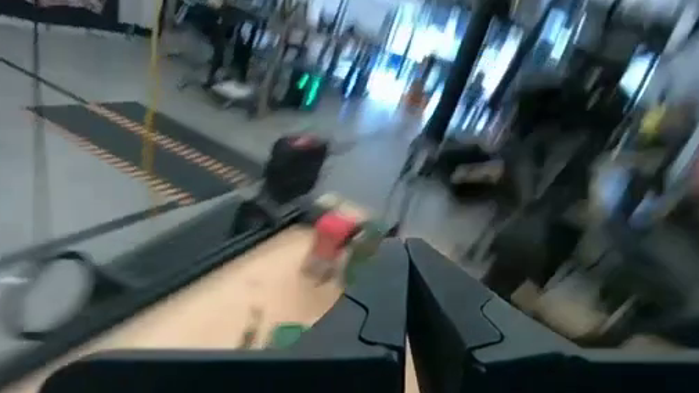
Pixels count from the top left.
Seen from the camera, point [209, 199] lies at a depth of 2.46 metres.
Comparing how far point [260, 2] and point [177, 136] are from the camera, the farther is point [260, 2].
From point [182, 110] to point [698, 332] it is 3.63 metres.
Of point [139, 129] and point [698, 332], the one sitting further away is point [139, 129].
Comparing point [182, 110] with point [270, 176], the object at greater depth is point [182, 110].
